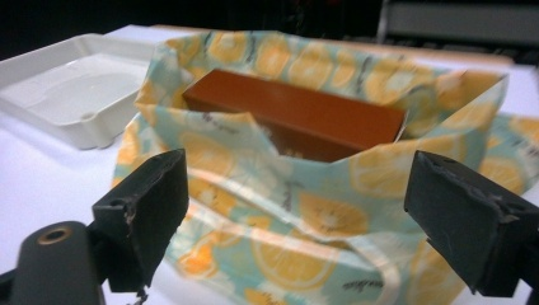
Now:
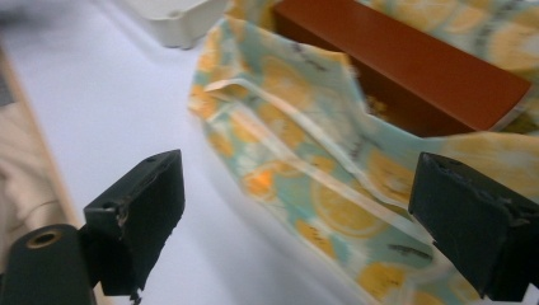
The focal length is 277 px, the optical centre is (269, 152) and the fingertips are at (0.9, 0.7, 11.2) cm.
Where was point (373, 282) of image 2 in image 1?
out of view
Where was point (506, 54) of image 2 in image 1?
[379, 93]
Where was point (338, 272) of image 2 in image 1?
out of view
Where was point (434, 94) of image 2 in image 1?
[336, 133]
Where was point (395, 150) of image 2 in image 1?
[314, 183]
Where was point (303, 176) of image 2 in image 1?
[242, 240]
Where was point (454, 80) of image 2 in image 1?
[348, 119]
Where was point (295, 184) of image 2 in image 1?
[236, 252]
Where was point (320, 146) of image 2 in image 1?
[253, 206]
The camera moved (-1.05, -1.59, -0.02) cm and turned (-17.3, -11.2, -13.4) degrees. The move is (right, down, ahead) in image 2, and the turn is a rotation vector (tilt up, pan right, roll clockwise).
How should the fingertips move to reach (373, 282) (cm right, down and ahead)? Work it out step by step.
In image 1: out of view, so can't triangulate
Depth ≈ 15.3 cm
Right of the camera = (x - centre x) · depth / focal length = (373 - 269) · 15.3 / 277 = 5.7 cm
Down from the camera = (y - centre y) · depth / focal length = (282 - 152) · 15.3 / 277 = 7.2 cm
From the fingertips = (right, down, depth) - fingertips = (5.7, 7.2, 15.3) - (0.9, 0.7, 11.2) = (4.8, 6.5, 4.1) cm
Would closing now pinch that exact spot? no
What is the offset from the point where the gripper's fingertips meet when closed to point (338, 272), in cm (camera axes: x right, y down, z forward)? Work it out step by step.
In image 1: out of view, so can't triangulate
Depth ≈ 15.6 cm
Right of the camera = (x - centre x) · depth / focal length = (338 - 269) · 15.6 / 277 = 3.9 cm
Down from the camera = (y - centre y) · depth / focal length = (272 - 152) · 15.6 / 277 = 6.8 cm
From the fingertips = (right, down, depth) - fingertips = (3.9, 6.8, 15.6) - (0.9, 0.7, 11.2) = (3.0, 6.1, 4.4) cm
Would closing now pinch that exact spot? no
